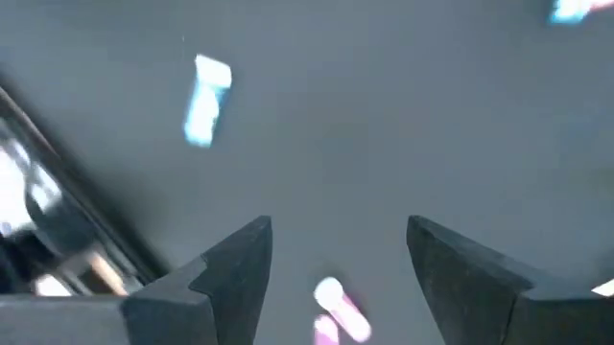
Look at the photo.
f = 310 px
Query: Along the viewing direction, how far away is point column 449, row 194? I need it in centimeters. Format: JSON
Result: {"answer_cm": 29.1}
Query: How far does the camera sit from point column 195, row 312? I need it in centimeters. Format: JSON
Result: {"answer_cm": 5.2}
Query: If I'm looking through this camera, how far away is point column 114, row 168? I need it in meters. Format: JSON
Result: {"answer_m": 0.285}
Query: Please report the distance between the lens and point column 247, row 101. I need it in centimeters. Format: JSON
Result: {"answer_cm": 27.0}
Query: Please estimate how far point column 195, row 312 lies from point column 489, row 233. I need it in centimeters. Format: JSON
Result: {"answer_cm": 31.8}
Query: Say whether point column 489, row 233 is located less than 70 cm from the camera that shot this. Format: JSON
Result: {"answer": true}
